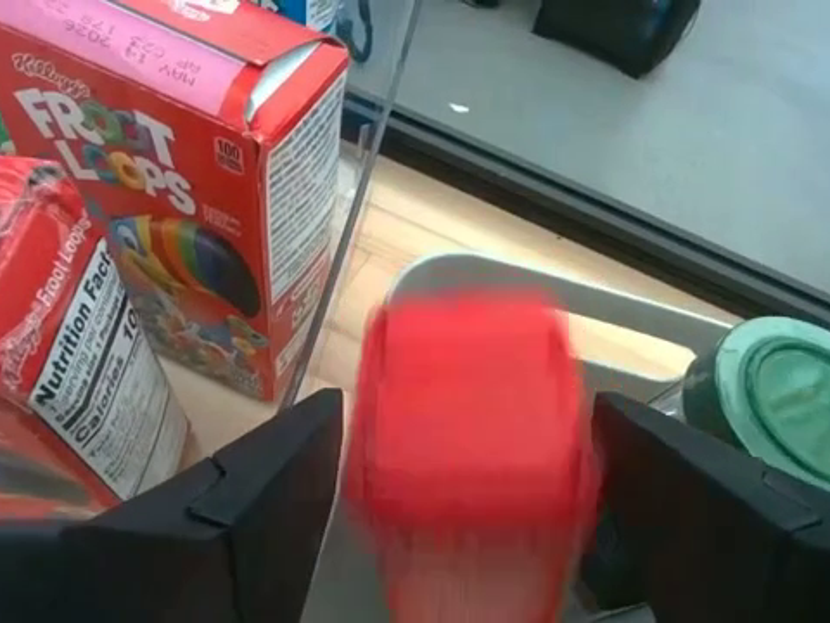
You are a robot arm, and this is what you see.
Q: Is the green-lidded jar left or right of the gripper, and by how much, in millimetres? Positive means right.
A: 69
Q: Project the fingertip-to-green-lidded jar vector onto the approach axis: how long is it, in millimetres?
A: 6
Q: Euclidean distance, fingertips → the small red box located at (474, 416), in millimetres?
A: 6
